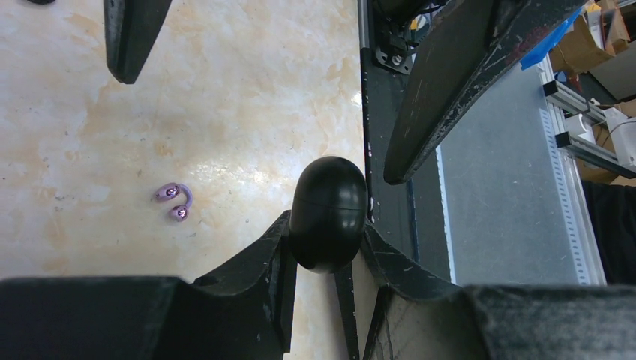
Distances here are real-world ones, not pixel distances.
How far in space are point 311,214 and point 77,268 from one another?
200 millimetres

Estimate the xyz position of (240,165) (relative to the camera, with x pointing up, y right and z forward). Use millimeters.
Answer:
(13, -74, 289)

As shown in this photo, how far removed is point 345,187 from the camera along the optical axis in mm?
97

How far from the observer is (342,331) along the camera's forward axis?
0.301 meters

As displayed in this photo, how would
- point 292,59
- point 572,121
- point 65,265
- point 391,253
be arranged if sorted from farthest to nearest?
point 572,121 → point 292,59 → point 65,265 → point 391,253

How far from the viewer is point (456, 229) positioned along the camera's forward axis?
0.424m

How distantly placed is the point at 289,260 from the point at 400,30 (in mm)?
438

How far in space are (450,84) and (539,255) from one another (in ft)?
1.789

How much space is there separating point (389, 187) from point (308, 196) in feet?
0.970

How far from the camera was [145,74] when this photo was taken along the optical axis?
26.5 centimetres

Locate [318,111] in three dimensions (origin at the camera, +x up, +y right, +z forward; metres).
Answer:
(0.075, -0.005, 0.355)

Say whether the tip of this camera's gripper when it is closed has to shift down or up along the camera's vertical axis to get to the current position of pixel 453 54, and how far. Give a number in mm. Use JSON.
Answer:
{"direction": "up", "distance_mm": 60}

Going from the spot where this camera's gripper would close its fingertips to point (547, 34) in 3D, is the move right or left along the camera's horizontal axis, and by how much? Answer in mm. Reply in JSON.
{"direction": "right", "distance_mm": 62}

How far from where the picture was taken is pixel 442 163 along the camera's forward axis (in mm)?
444

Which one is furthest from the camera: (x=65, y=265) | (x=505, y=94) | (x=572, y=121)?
(x=572, y=121)

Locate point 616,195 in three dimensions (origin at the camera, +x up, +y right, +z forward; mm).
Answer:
(-41, 783, 854)

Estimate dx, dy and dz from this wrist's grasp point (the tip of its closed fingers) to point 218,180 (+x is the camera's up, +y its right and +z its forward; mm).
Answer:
(19, -89, 126)

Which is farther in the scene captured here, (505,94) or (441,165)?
(505,94)

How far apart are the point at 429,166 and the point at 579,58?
310.0 cm

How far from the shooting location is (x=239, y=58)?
1.044 ft

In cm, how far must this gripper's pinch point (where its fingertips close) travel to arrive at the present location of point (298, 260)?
4.8

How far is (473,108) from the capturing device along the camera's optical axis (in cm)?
52.8

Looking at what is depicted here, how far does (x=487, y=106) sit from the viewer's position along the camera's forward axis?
1.822 ft

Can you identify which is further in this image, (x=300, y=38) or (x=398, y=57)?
(x=398, y=57)

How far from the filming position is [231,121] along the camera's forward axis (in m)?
0.296

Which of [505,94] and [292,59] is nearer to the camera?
[292,59]
